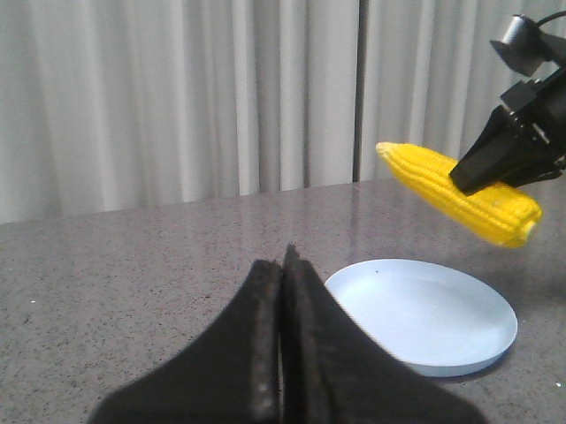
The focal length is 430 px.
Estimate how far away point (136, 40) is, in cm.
71.1
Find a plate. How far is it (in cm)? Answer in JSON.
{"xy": [431, 314], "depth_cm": 44.1}
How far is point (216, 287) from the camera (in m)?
0.50
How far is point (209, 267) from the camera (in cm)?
55.2
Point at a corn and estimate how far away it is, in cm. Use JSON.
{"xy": [501, 215], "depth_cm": 36.0}
